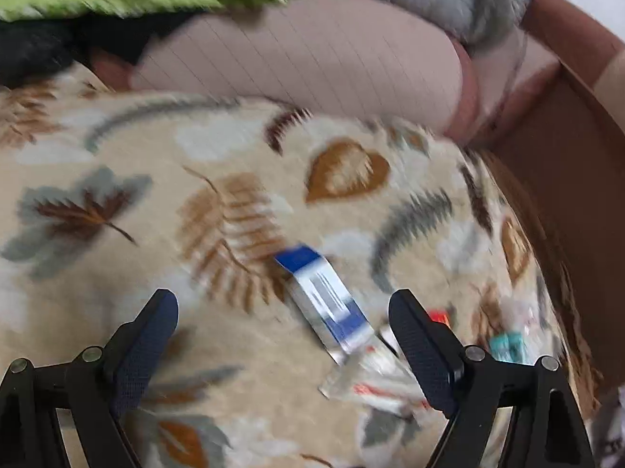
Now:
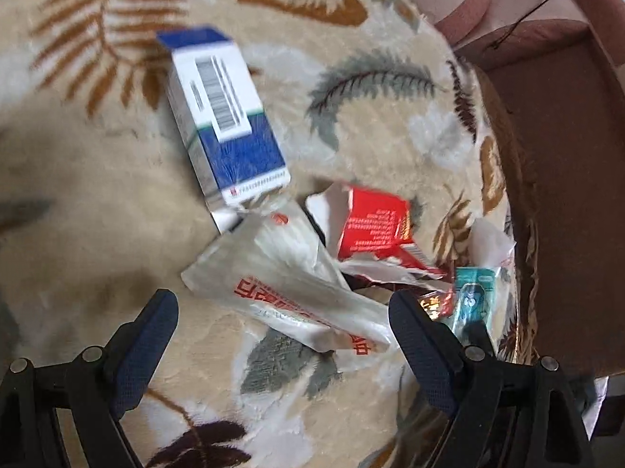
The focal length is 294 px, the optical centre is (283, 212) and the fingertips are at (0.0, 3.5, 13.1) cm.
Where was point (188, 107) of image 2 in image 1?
[312, 306]
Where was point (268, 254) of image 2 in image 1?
[367, 369]
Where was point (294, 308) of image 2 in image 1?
[386, 394]
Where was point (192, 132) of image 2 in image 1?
[316, 316]
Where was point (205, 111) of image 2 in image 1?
[323, 306]
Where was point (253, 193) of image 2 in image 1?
[356, 342]
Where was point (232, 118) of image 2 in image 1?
[336, 306]
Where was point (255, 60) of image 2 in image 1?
[330, 250]
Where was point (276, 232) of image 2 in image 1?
[369, 356]
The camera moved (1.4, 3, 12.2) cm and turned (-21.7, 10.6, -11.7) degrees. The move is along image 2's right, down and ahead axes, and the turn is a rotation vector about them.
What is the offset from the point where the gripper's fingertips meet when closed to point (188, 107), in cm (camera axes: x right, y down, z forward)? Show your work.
In image 1: (312, 306)
Lens distortion: too large to triangulate
Depth: about 11.5 cm
Right of the camera: about -4.1 cm
Down from the camera: about -4.4 cm
Offset = (right, down, depth) - fingertips = (-4.1, -4.4, 11.5) - (0.0, 3.5, 13.1) = (-4.1, -7.9, -1.6) cm
Between the fingers? no
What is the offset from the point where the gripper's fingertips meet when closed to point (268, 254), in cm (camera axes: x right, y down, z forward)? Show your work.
In image 1: (367, 369)
Lens distortion: too large to triangulate
Depth: about 13.3 cm
Right of the camera = (x - centre x) * depth / focal length = (268 - 283) * 13.3 / 294 = -0.7 cm
Down from the camera = (y - centre y) * depth / focal length = (254 - 212) * 13.3 / 294 = 1.9 cm
Offset = (right, down, depth) - fingertips = (-0.7, 1.9, 13.3) - (0.0, 3.5, 13.1) = (-0.7, -1.6, 0.2) cm
Between the fingers? maybe
